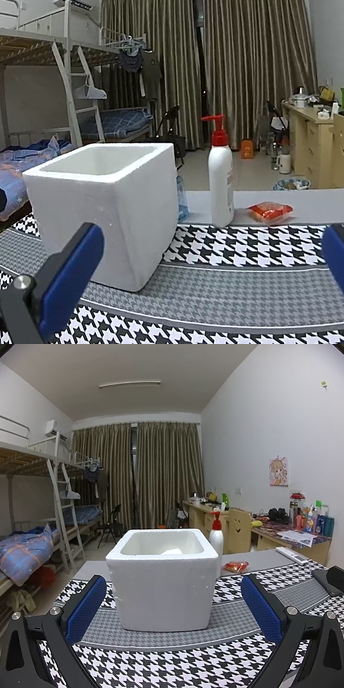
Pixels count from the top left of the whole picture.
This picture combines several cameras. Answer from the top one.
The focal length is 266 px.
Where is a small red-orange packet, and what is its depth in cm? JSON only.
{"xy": [270, 212], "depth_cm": 46.5}
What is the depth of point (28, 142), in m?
2.267
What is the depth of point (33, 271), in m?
0.317
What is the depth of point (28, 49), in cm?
171.1
